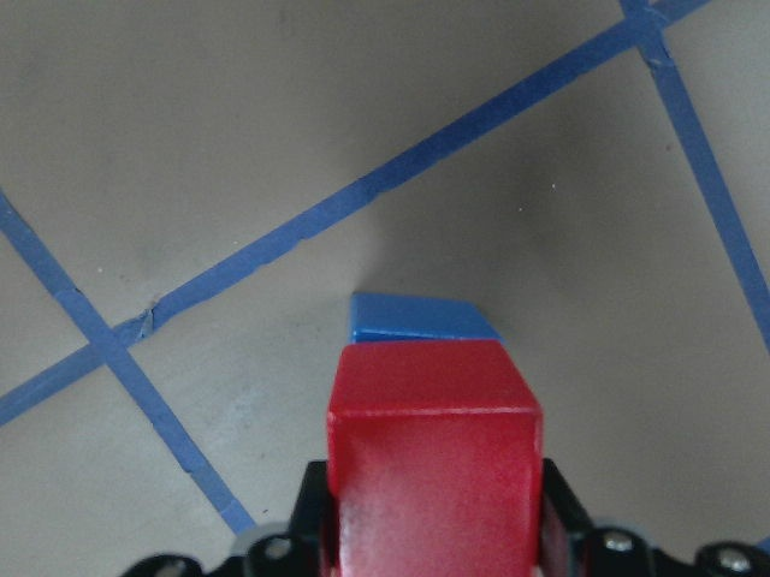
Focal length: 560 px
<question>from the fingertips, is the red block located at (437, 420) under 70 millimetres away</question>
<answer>yes</answer>
